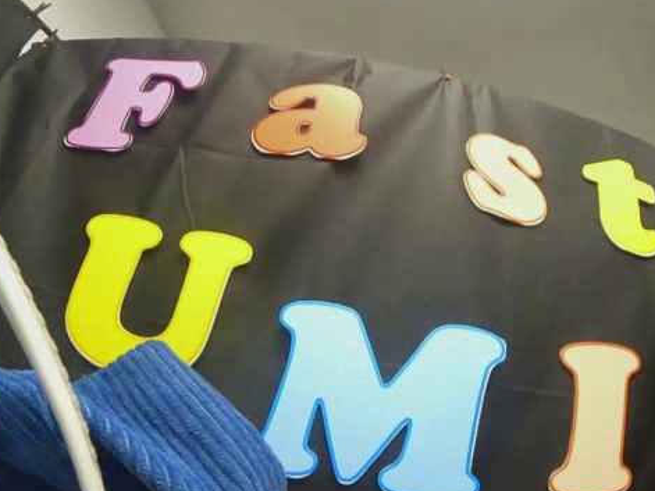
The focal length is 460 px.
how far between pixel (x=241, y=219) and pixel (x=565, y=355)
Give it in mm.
603 mm
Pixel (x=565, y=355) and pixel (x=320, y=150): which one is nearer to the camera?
pixel (x=565, y=355)
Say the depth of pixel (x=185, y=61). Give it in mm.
993 mm
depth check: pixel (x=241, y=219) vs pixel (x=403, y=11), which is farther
pixel (x=403, y=11)
